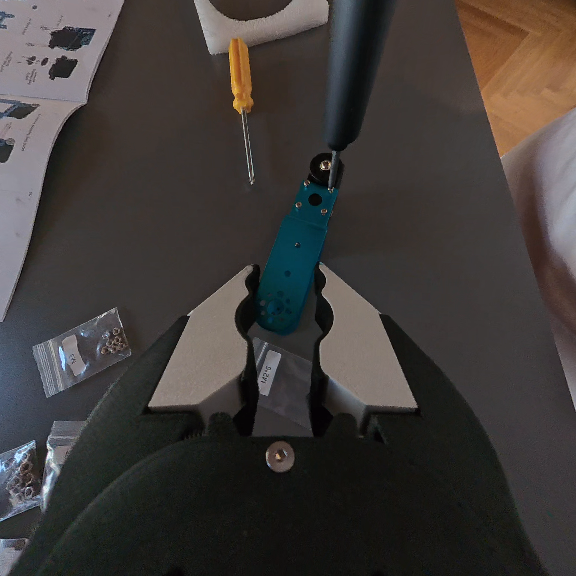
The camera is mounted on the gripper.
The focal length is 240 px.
The dark table at [156, 218] sits 7.9 inches from the camera.
Comparing how far the spot at [156, 494] and the spot at [277, 22] are from the camera, the nearer is the spot at [156, 494].
A string stretched from the corner screw at [331, 190] to the teal servo bracket at [293, 268] would measure 2.0 inches.
From where the picture was taken, the spot at [15, 82] is about 9.1 inches away.
The distance from the spot at [277, 22] to the dark table at [156, 218] is 8.3 inches.
The corner screw at [331, 190] is at a depth of 5.5 inches.
The camera sees the teal servo bracket at [293, 268] at a depth of 5.1 inches.
Seen from the camera, the spot at [24, 364] lies at a depth of 7.1 inches.
